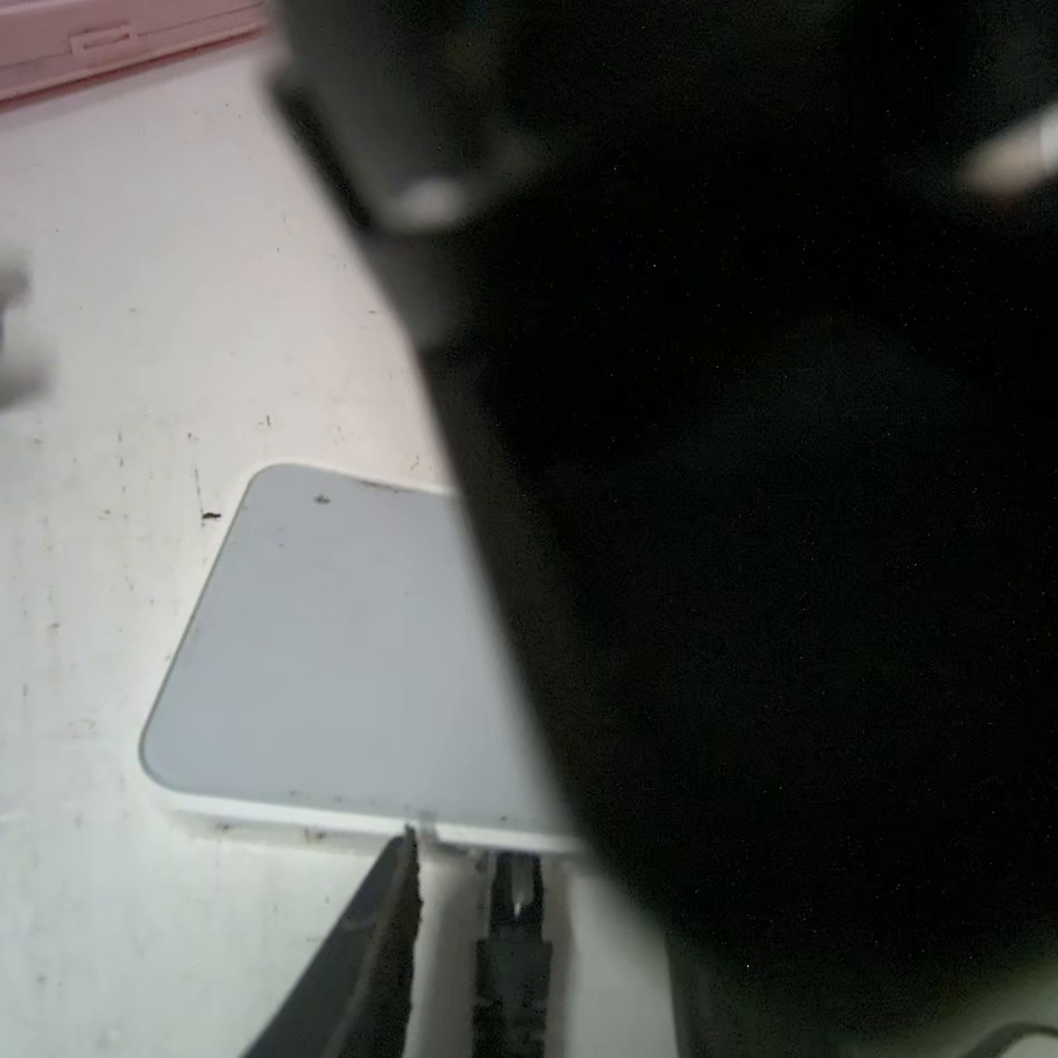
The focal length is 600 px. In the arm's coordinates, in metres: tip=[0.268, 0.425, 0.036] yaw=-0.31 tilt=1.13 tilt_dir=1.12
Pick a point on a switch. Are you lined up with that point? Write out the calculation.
Switch: pixel (339, 659)
Spot straight below the gripper: (511, 875)
Gap right in the picture ≈ -0.035 m
Gap up in the picture ≈ 0.035 m
Picture right, in the arm's axes = (cos(yaw), sin(yaw)) = (cos(-0.31), sin(-0.31)) = (0.952, -0.305)
Picture up, in the arm's axes = (-sin(yaw), cos(yaw)) = (0.305, 0.952)
Move = gap right × picture right + gap up × picture up = -0.035 × (0.952, -0.305) + 0.035 × (0.305, 0.952) = (-0.023, 0.044) m
Target = tip + move = (0.268, 0.425) + (-0.023, 0.044) = (0.245, 0.469) m
Distance to move = √((-0.023)² + 0.044²) = 0.050 m
Lined up (within 0.02 m)? 0.050 ≥ 0.02, so no
